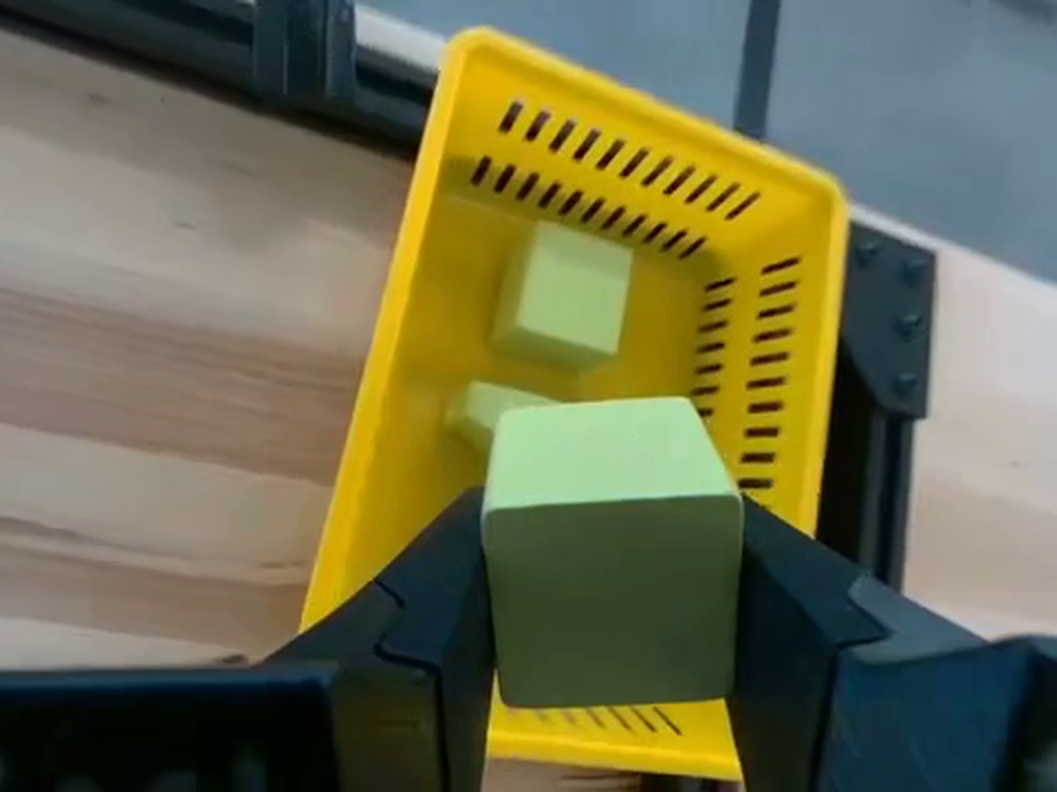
Input: Tell me the width of the light green block at (x=613, y=504) in the real world. Roughly is fine. Spell it out.
Output: one inch
Input: How far back from the lens is the yellow tray? Roughly is fine. Spell it out.
Output: seven inches
Input: I'd like the distance from the camera to the light green block at (x=613, y=504). Roughly is fine. Spell it out.
Output: three inches
